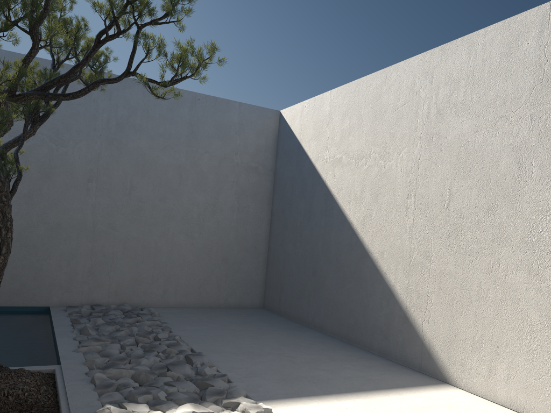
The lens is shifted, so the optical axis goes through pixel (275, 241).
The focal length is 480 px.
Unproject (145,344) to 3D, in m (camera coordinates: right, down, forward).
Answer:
(-1.09, 0.87, 4.00)

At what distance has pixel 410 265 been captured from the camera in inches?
164

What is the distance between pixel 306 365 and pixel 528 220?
1964 millimetres

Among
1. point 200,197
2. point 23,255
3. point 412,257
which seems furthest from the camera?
point 200,197

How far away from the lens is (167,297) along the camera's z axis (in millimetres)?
6024

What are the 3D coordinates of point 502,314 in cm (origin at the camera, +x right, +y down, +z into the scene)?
(159, 51, 333)

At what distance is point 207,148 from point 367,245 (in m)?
2.62

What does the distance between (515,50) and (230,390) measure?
3074 mm

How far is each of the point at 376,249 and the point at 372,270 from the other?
0.21 metres

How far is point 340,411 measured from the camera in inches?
114

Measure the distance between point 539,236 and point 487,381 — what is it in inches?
42.7

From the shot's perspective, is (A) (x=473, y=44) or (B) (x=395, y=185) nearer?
(A) (x=473, y=44)

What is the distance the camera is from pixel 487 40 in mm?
3607

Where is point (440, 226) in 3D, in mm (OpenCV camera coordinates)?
(1347, -117, 3888)

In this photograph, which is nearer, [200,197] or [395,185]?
[395,185]

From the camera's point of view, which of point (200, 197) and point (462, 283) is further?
point (200, 197)

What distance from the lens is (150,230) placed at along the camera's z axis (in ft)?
19.3

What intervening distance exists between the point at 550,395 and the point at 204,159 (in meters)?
4.59

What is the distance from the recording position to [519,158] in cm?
330

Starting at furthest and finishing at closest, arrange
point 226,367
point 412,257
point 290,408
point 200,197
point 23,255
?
point 200,197, point 23,255, point 412,257, point 226,367, point 290,408

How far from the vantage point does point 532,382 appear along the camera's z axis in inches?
122

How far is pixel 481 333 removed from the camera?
3.47 meters

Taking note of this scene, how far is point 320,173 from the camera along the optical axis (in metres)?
5.57
